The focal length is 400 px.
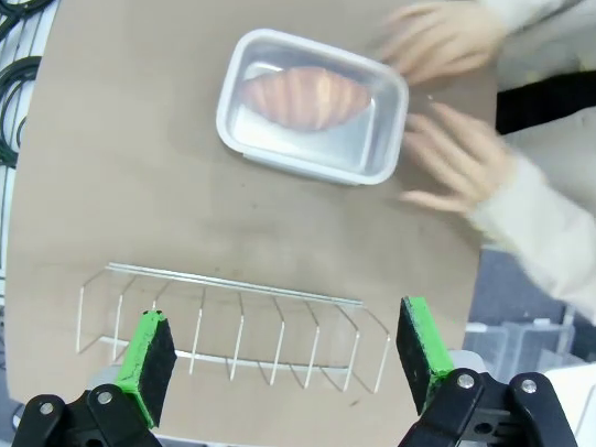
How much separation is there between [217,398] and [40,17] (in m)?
0.645

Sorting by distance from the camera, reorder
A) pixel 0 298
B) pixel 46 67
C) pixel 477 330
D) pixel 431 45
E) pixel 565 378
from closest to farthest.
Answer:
pixel 431 45, pixel 46 67, pixel 0 298, pixel 565 378, pixel 477 330

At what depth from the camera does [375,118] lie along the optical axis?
18.16 inches

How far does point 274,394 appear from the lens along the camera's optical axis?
0.460 meters

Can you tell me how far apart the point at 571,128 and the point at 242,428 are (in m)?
0.573

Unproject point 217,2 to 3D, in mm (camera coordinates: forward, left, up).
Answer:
(449, 102, 281)

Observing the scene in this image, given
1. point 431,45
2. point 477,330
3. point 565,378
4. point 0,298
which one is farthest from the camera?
point 477,330

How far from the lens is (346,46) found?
1.556ft

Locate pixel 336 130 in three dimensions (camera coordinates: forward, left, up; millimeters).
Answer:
(467, -46, 111)

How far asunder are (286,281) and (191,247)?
117mm

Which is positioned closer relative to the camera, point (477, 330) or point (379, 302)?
point (379, 302)

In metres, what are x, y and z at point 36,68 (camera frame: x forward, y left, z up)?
(0.506, 0.414, 0.246)

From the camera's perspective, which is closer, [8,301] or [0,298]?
[8,301]

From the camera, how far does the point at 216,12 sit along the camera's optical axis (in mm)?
449

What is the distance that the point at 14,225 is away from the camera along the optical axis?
0.403 m

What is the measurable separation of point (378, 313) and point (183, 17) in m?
0.444

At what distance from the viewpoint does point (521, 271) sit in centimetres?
151.5

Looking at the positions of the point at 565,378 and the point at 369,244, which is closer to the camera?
the point at 369,244

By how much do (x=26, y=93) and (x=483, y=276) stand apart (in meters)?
1.577

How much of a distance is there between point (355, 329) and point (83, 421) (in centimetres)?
41.9

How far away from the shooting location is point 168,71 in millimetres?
440

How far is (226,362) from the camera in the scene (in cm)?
44.9

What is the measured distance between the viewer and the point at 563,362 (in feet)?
4.894
